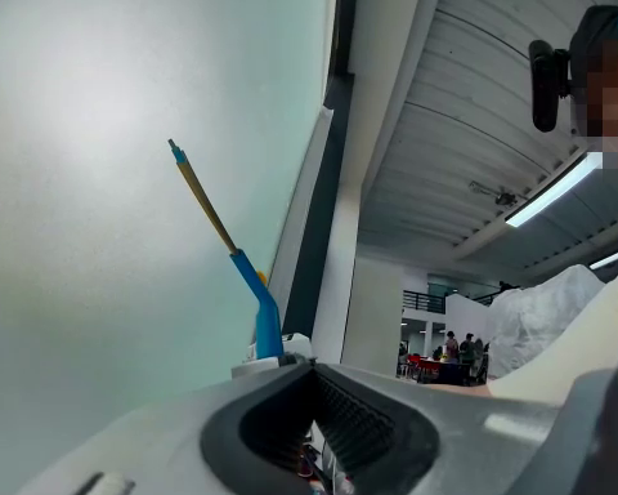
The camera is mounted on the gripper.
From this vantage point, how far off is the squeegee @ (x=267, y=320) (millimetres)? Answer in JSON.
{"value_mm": 213}
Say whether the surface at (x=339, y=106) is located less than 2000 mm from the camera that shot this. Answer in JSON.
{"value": true}
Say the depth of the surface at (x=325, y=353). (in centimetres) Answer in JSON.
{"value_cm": 120.6}
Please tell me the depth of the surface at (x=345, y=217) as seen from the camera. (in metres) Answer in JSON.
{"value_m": 1.652}
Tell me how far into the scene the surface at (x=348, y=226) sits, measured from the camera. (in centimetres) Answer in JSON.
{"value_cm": 161.7}
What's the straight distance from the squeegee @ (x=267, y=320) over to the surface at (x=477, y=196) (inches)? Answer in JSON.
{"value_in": 100.9}
